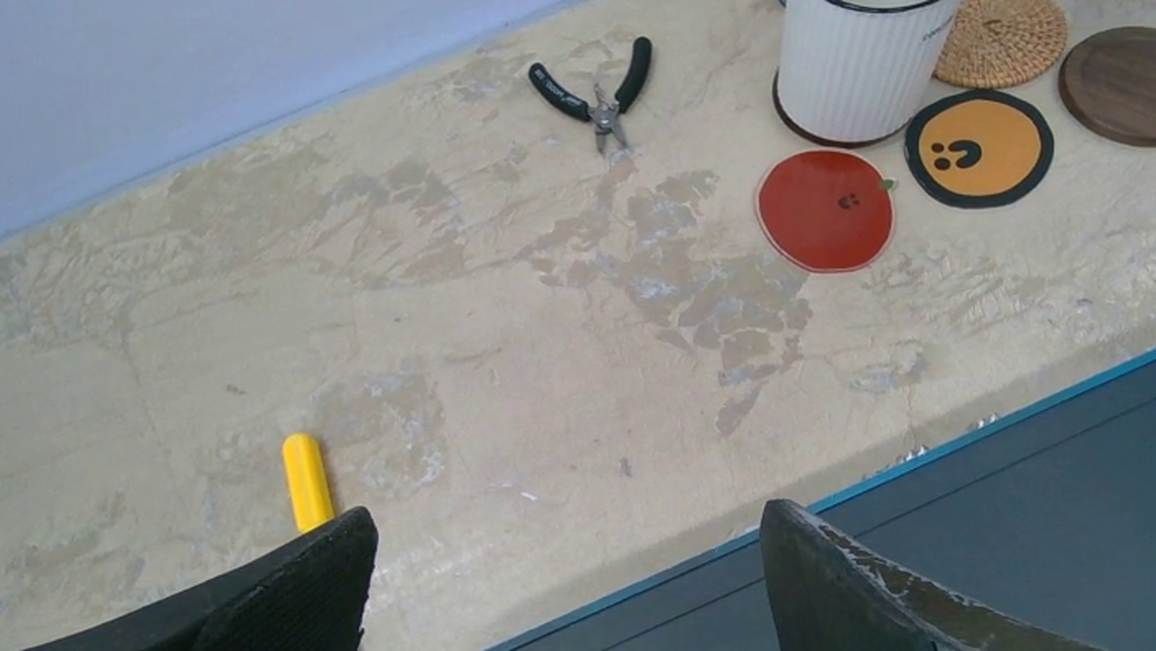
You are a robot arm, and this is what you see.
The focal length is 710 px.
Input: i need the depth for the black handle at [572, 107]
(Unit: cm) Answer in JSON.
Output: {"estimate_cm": 46.1}
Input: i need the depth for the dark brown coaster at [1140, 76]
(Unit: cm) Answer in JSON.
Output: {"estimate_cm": 42.6}
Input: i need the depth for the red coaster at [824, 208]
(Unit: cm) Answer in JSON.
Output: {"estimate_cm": 42.1}
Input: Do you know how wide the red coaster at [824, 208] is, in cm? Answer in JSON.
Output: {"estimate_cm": 8.0}
